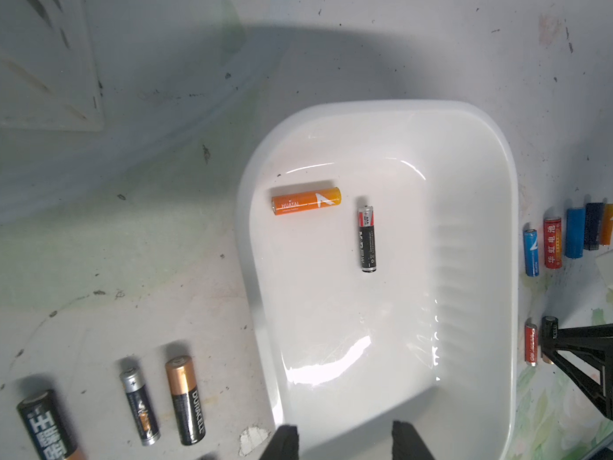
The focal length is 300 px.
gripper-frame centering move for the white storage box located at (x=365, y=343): Right: 1.5 centimeters; down: 6.6 centimeters
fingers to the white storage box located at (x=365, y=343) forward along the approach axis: 10.9 centimeters
